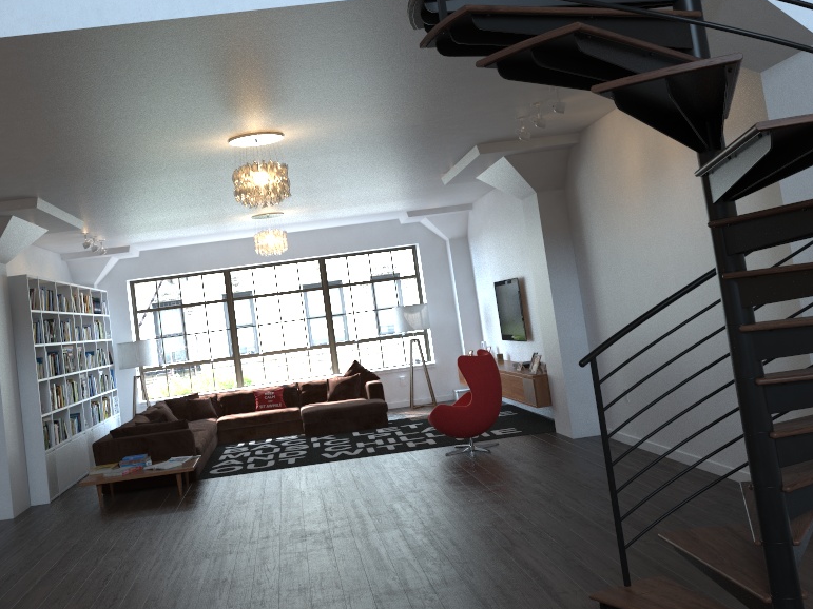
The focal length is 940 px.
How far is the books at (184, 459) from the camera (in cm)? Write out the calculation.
Opposite edges: (167, 460), (199, 457)
Physical size ~ 33.1 cm
Apparent size = sqrt((199 - 167)**2 + (460 - 457)**2) = 32 px
Depth = focal length * physical size / apparent size = 940 * 33.1 / 32 = 972.3 cm
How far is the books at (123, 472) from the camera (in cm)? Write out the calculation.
Opposite edges: (103, 474), (142, 468)
Physical size ~ 40.2 cm
Apparent size = sqrt((142 - 103)**2 + (474 - 468)**2) = 39 px
Depth = focal length * physical size / apparent size = 940 * 40.2 / 39 = 968.9 cm
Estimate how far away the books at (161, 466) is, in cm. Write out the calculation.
Opposite edges: (143, 469), (182, 462)
Physical size ~ 39.2 cm
Apparent size = sqrt((182 - 143)**2 + (469 - 462)**2) = 40 px
Depth = focal length * physical size / apparent size = 940 * 39.2 / 40 = 921.2 cm
